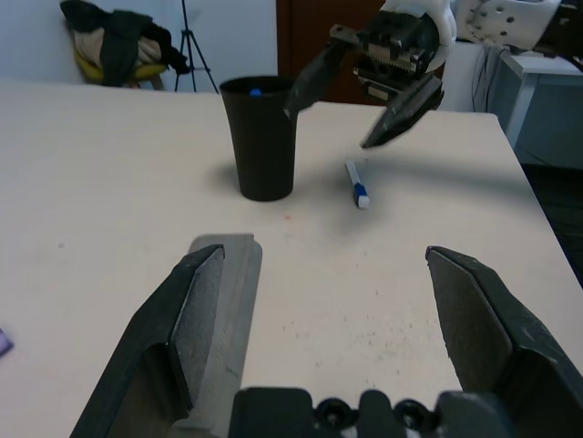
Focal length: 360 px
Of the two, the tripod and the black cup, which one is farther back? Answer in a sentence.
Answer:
The tripod is farther.
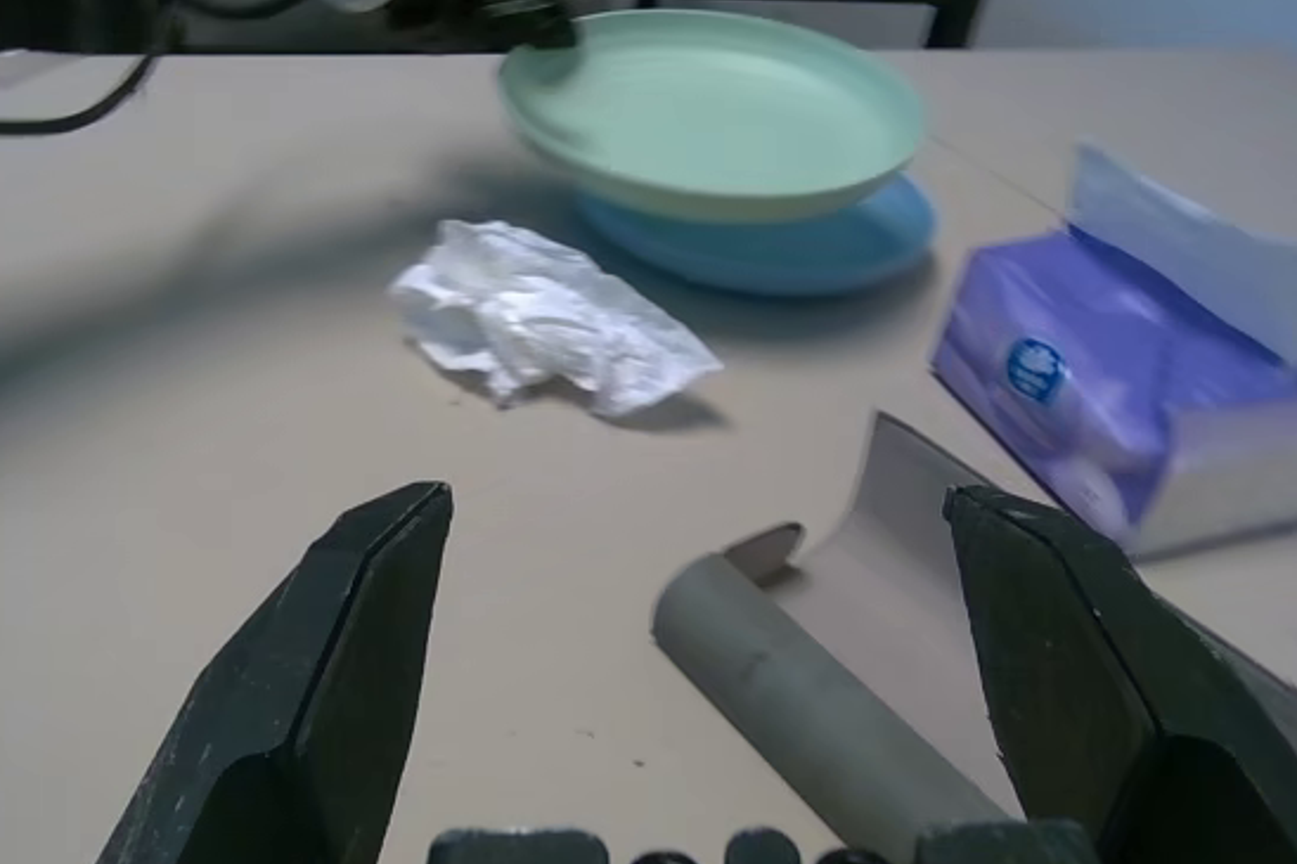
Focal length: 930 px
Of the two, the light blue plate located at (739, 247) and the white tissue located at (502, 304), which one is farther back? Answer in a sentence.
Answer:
The light blue plate is farther.
